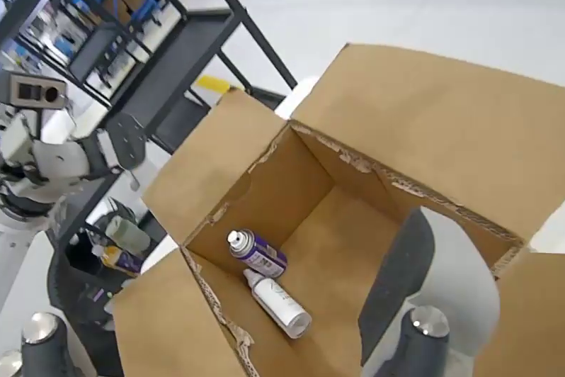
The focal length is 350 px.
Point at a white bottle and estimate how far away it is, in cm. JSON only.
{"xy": [290, 317], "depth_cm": 43.9}
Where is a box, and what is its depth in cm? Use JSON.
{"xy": [394, 130], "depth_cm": 33.6}
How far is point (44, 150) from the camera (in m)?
0.329
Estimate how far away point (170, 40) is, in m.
0.999
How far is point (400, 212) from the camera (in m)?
0.394
